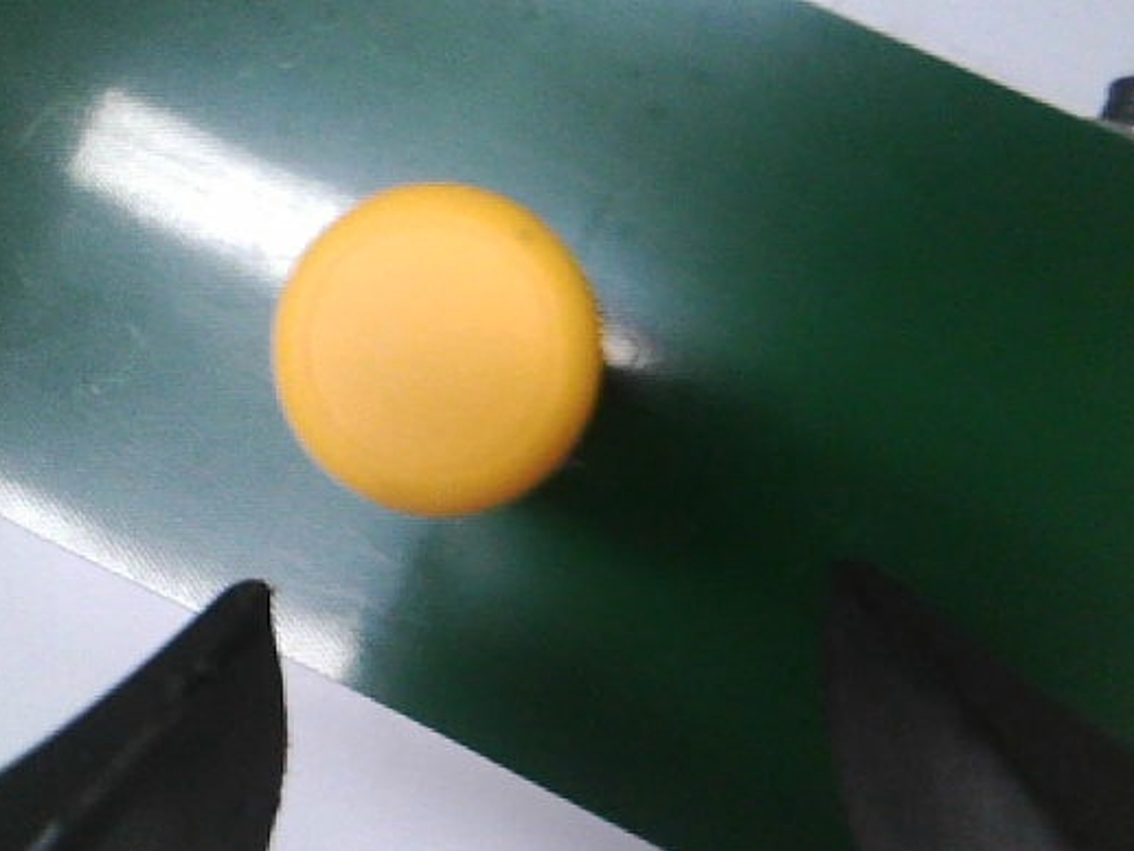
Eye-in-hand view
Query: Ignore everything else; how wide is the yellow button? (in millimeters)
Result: It measures about 34 mm.
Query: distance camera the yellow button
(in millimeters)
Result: Close to 109 mm.
